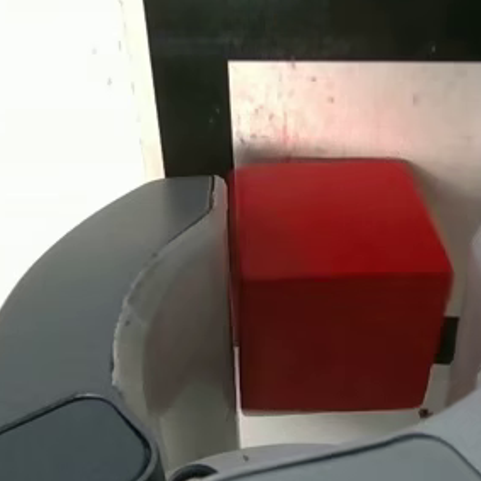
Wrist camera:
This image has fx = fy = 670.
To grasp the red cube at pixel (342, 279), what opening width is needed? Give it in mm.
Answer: 38 mm
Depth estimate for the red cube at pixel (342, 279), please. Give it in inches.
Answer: 4.6 in
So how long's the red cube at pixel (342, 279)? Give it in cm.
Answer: 5.6 cm
